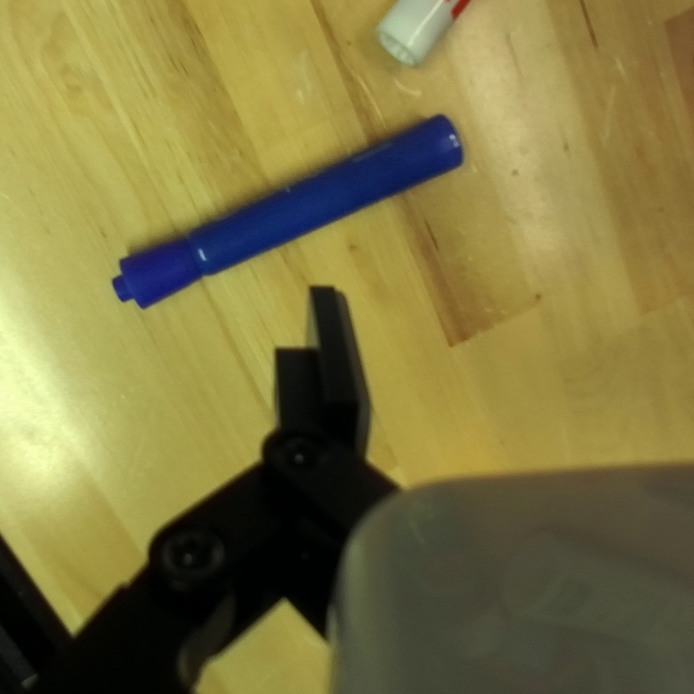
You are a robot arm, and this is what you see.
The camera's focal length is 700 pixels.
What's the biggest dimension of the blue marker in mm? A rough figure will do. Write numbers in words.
One hundred nineteen millimetres
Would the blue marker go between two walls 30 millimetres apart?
Yes
